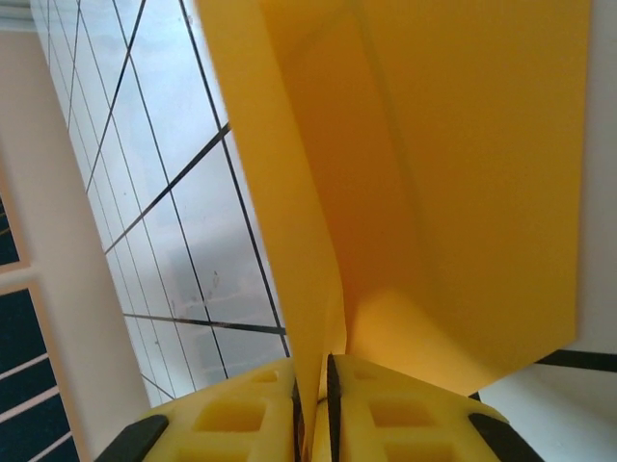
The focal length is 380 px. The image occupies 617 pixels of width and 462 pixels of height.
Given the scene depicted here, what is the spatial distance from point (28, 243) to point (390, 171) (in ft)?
2.147

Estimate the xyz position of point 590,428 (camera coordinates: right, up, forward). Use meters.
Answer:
(0.061, -0.042, 0.082)

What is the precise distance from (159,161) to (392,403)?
250mm

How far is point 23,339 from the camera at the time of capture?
55.9 cm

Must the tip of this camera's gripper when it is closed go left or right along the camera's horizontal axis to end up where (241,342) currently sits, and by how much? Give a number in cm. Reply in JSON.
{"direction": "left", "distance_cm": 4.2}

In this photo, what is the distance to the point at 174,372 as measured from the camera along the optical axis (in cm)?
40.3

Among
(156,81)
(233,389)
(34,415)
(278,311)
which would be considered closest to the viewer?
(233,389)

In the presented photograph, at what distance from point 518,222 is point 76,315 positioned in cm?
67.1

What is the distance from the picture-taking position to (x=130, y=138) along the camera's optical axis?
0.316m

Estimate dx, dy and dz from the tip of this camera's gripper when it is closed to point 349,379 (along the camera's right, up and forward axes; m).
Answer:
(0.006, 0.006, -0.018)

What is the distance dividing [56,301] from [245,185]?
1.832 feet

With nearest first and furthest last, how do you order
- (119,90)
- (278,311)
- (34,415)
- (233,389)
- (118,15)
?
(233,389) < (278,311) < (118,15) < (119,90) < (34,415)

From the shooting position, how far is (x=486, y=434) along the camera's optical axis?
5.7 cm

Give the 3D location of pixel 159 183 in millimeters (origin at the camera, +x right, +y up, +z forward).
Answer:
(-110, 39, 282)

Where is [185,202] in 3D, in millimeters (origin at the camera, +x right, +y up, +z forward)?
(-80, 21, 249)

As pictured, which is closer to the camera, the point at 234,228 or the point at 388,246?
the point at 388,246

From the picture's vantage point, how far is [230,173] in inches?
7.38

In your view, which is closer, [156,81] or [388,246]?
[388,246]

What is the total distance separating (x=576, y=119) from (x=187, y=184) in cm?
20.9

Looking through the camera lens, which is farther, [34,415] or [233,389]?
[34,415]

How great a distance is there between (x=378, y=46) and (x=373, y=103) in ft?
0.047

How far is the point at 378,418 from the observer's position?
69mm

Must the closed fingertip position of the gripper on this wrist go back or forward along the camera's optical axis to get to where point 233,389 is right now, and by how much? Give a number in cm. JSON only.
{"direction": "back", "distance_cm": 2.1}

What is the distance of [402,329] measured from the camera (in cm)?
11.8

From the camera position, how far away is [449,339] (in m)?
0.105

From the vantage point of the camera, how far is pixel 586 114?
0.069 meters

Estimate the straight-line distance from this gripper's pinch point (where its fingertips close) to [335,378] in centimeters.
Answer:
1.6
